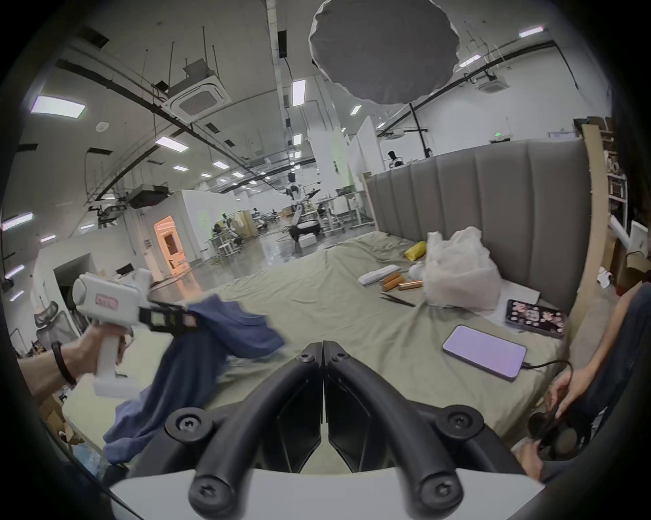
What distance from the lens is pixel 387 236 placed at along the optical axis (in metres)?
1.03

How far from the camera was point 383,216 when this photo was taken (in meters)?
1.05

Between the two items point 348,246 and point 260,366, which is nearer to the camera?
point 260,366

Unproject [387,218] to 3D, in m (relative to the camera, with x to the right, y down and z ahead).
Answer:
(0.344, -0.235, 1.024)

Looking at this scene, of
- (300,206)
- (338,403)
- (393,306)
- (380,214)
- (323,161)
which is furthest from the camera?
(323,161)

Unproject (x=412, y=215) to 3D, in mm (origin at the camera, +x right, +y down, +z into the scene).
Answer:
(376, -196, 770)

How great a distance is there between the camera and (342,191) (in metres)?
3.85

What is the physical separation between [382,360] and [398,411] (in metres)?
0.33

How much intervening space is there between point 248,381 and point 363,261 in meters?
0.63

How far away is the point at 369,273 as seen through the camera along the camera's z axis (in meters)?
0.67

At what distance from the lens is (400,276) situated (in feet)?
2.02

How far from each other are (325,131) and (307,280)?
623.9cm

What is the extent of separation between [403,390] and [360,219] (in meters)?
3.95

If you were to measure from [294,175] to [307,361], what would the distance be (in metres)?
4.59

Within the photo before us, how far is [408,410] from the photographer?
0.05 metres

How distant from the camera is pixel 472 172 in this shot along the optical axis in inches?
15.21

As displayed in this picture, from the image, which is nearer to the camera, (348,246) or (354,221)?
(348,246)

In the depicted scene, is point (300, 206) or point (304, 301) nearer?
point (304, 301)

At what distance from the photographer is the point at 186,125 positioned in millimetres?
3196

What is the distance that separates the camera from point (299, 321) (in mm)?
547

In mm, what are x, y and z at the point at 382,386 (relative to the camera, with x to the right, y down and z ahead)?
(22, 48, 61)

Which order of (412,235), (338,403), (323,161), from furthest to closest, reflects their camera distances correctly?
1. (323,161)
2. (412,235)
3. (338,403)

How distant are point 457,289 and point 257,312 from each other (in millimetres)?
640
